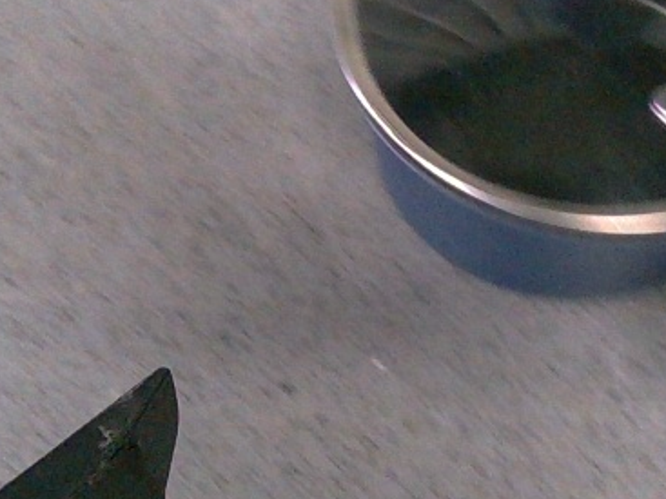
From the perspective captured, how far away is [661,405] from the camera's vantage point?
0.839ft

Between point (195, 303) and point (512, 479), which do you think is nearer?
point (512, 479)

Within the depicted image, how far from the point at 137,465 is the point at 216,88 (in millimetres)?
271

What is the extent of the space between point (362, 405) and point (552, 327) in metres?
0.079

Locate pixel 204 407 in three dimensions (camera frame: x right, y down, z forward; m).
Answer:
(-0.049, 0.061, 0.285)

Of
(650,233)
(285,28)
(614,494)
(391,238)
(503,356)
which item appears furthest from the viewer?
(285,28)

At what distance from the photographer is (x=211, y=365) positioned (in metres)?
0.291

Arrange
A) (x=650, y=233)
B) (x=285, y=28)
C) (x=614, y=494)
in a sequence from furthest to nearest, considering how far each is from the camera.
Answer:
1. (x=285, y=28)
2. (x=614, y=494)
3. (x=650, y=233)

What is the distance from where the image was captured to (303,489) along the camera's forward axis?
268mm

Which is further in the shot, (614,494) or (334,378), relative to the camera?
(334,378)

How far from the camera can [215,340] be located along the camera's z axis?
29.4 cm

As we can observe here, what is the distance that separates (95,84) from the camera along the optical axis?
351 mm

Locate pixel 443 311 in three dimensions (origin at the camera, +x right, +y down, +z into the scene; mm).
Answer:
(44, 24, 282)

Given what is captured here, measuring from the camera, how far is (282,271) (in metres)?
0.300

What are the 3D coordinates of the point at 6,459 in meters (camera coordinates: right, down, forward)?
(-0.125, 0.081, 0.291)

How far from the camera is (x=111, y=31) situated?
1.186 ft

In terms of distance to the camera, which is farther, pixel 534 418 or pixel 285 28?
pixel 285 28

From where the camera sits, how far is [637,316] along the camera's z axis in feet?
0.880

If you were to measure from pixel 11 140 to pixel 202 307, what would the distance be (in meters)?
0.129

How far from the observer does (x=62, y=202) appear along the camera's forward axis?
0.330 metres

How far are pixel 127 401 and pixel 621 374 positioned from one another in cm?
21.7

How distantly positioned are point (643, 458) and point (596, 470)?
0.058 ft
